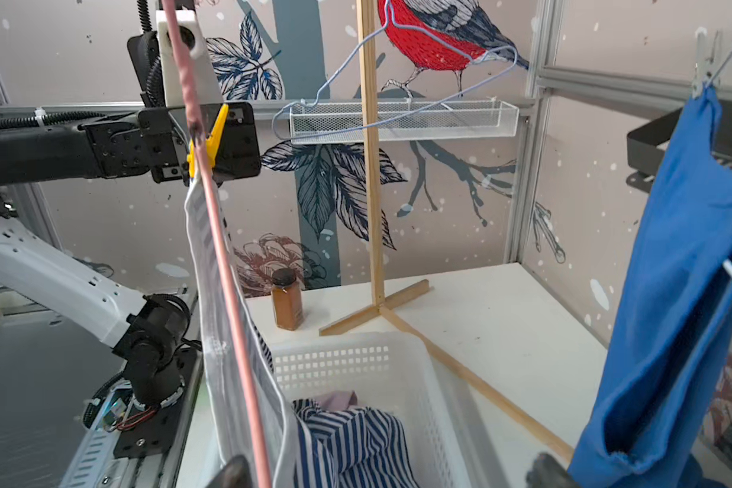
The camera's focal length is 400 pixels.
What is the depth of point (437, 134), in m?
0.802
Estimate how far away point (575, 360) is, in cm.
70.1
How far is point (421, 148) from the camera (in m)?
0.895
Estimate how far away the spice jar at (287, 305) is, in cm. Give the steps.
True size ≈ 11.2 cm
Opposite edges: (284, 268), (289, 329)
Size in the image = √((289 - 284)² + (329 - 268)²) = 61 px
Depth = focal length × true size / size in the image = 400 × 11.2 / 61 = 73.4 cm
